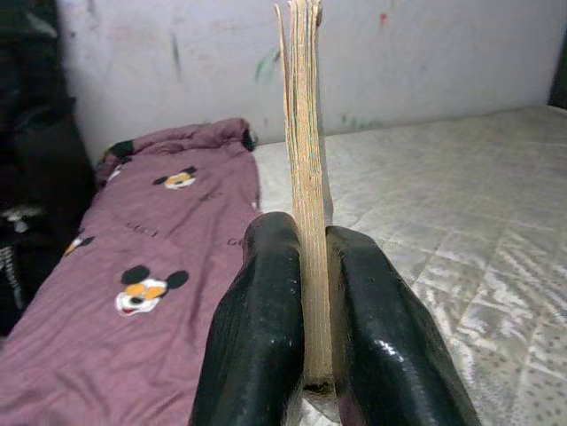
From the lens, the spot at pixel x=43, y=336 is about 0.62m away.
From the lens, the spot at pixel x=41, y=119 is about 0.97m away.
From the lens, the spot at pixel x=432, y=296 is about 0.64m away.
